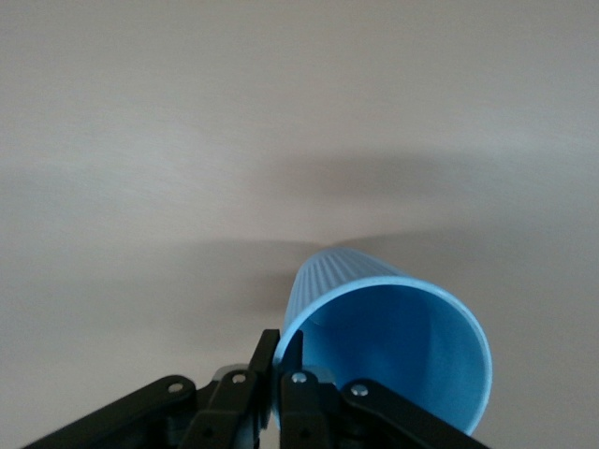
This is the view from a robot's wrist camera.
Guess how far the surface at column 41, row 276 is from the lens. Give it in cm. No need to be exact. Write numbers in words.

twenty-five centimetres

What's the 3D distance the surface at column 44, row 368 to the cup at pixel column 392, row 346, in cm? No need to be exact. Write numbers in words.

twenty-five centimetres

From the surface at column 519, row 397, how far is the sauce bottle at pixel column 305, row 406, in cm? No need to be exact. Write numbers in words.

no sauce bottle in this image

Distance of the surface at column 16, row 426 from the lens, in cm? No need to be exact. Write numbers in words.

twenty-seven centimetres

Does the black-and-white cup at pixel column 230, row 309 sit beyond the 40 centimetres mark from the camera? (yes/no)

black-and-white cup not found

